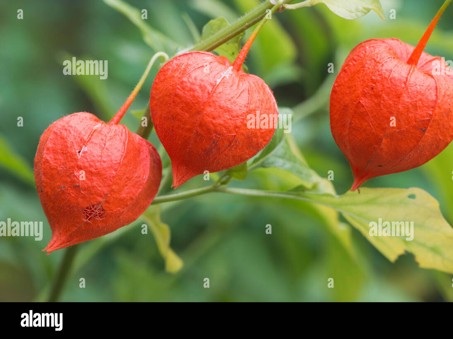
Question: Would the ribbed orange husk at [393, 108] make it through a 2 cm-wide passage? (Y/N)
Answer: N

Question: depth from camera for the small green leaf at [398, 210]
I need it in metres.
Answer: about 0.264 m

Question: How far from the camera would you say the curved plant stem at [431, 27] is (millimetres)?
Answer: about 224 mm

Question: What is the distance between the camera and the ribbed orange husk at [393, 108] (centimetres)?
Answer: about 22.0 cm

